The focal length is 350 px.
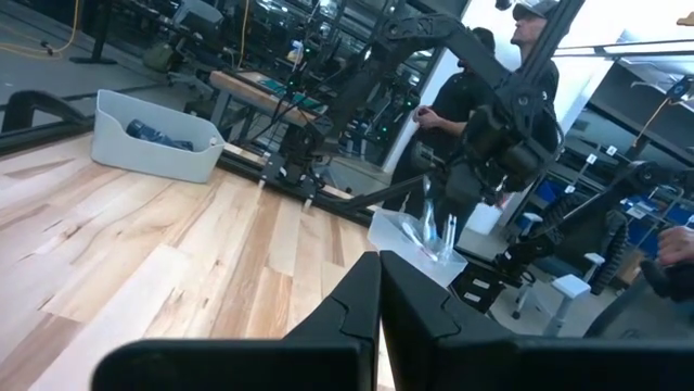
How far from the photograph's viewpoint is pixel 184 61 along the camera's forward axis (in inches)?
178.90

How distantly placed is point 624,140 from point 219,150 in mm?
4742

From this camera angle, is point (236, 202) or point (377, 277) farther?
point (236, 202)

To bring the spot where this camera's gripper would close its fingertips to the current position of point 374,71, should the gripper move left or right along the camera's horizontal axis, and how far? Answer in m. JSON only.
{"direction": "right", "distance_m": 0.038}

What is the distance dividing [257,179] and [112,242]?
37.2cm

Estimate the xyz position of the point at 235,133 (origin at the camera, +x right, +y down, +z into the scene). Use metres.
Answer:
(-0.973, -0.566, 3.012)

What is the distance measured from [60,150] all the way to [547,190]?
468.0 cm

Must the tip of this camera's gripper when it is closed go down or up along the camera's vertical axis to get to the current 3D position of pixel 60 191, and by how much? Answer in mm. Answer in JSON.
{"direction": "up", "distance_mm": 28}

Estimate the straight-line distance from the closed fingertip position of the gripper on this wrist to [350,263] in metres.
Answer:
0.522

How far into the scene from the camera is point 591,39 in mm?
3568

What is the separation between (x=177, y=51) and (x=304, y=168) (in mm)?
4629

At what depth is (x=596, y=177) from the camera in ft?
13.281

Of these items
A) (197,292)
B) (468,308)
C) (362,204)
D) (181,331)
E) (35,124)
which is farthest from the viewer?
(362,204)

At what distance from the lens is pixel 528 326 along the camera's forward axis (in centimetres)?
256.7

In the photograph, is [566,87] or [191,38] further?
[191,38]

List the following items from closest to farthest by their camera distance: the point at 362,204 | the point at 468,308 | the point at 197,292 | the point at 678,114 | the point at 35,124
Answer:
the point at 468,308, the point at 197,292, the point at 35,124, the point at 362,204, the point at 678,114

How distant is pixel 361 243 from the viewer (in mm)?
717

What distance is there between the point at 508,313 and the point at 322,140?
245.2 centimetres

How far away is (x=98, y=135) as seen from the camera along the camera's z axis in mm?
532

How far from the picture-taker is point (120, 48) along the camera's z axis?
443.4cm

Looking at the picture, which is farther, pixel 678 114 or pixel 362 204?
pixel 678 114

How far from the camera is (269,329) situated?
39.4 centimetres

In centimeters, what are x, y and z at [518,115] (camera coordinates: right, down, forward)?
(26.5, -13.0, 54.6)

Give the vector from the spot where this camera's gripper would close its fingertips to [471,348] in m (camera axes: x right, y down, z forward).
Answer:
(0.006, 0.001, -0.063)

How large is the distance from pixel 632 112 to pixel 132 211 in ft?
16.212

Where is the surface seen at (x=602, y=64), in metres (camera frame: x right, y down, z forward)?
(2.715, -1.439, 3.722)

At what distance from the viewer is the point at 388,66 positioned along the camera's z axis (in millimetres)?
664
